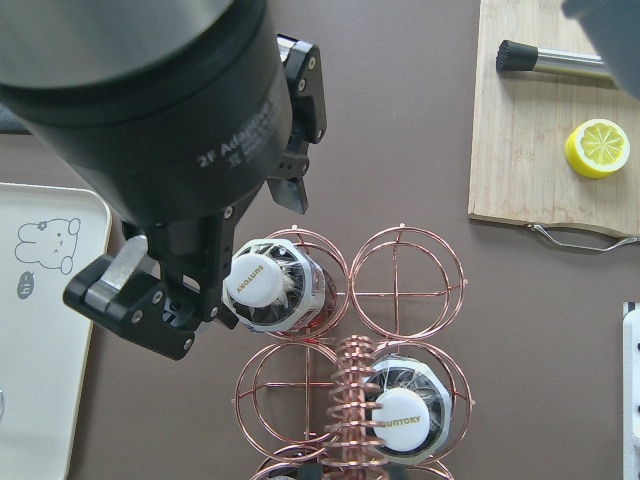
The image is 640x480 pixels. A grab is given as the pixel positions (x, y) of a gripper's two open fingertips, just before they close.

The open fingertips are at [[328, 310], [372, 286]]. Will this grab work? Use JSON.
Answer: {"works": false, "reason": "blocked"}

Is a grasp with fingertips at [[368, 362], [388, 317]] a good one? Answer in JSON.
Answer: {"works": true}

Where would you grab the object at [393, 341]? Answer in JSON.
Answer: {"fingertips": [[352, 345], [407, 314]]}

